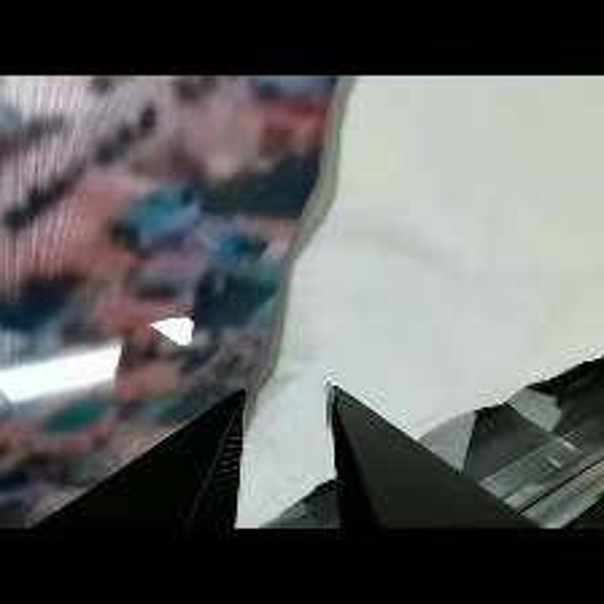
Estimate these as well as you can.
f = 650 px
In this image, the depth of the spot at pixel (x=448, y=165) is roughly 21.3 centimetres.
The depth of the spot at pixel (x=192, y=211) is 17.0 centimetres.
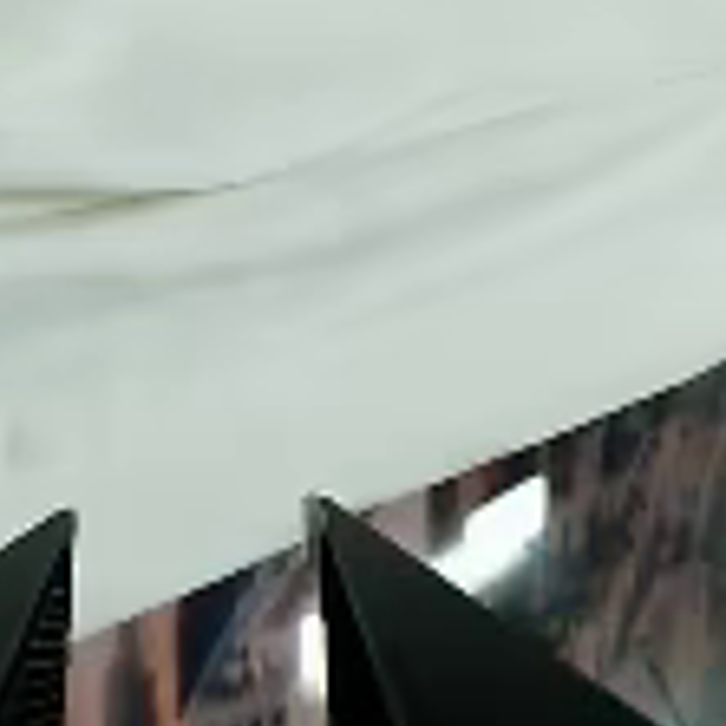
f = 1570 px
In this image, the depth of the spot at pixel (x=637, y=552) is roughly 64.5 centimetres.
The depth of the spot at pixel (x=480, y=657) is 13.3 centimetres.
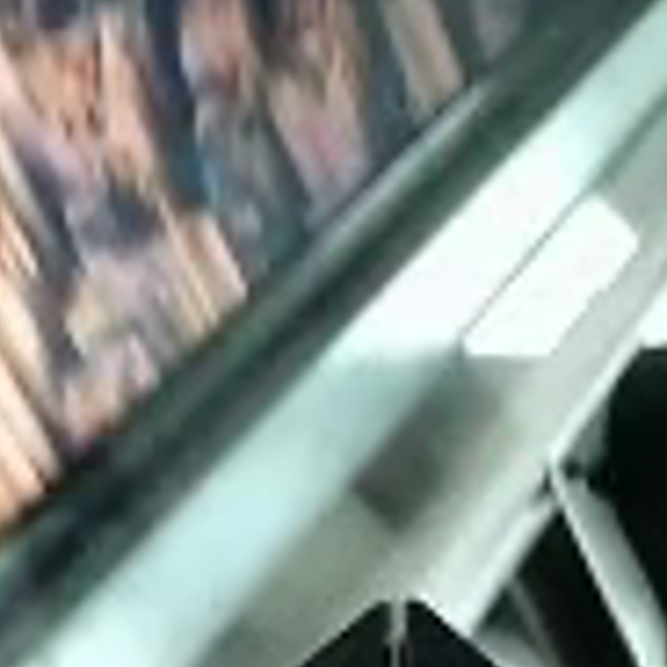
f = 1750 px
In this image, the depth of the spot at pixel (x=409, y=547) is roughly 63.4 centimetres.
The depth of the spot at pixel (x=250, y=235) is 61.2 centimetres.
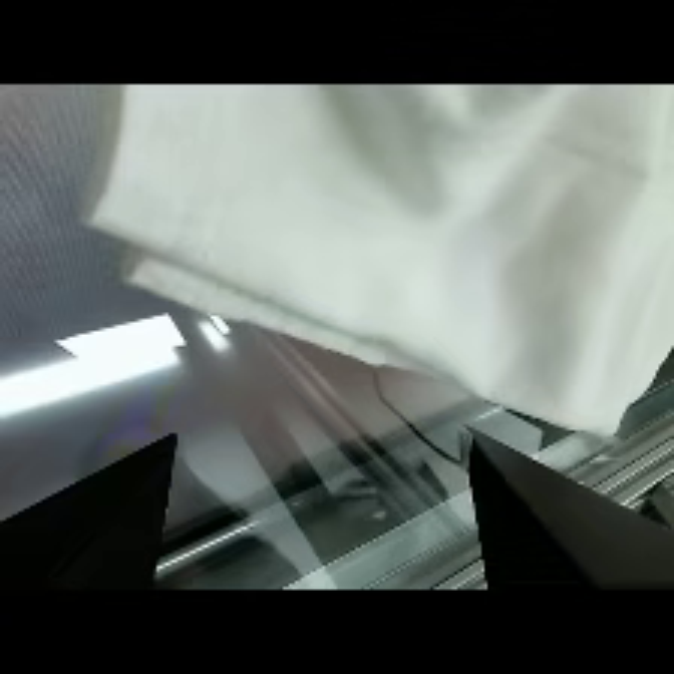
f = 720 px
In this image, the depth of the spot at pixel (x=266, y=537) is roughly 31.2 centimetres.
The depth of the spot at pixel (x=305, y=488) is 13.3 centimetres.
